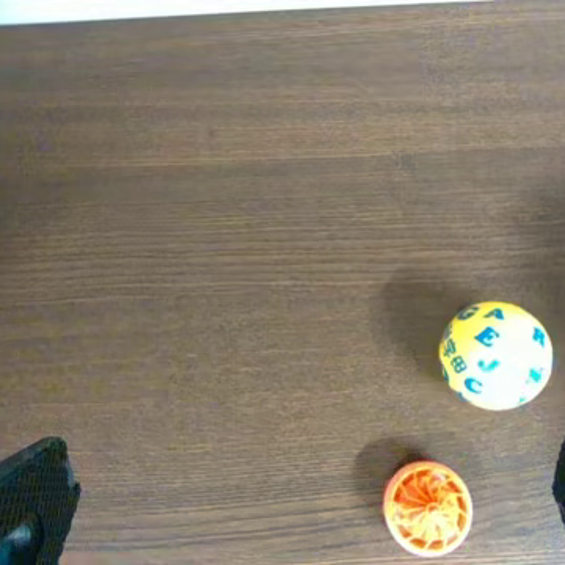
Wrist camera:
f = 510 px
<question>With x growing to the right, is centre_x minus the orange lattice toy's x less than zero? Format: JSON</question>
<answer>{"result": "yes"}</answer>
<question>Sweeping upward from the bottom border of the picture, would the orange lattice toy be reached after the yellow ball? Format: JSON</question>
<answer>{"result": "no"}</answer>
<question>Taking x to grow rightward, would the offset dx = x_centre - x_object for the orange lattice toy be negative or positive? Format: JSON</question>
<answer>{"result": "negative"}</answer>
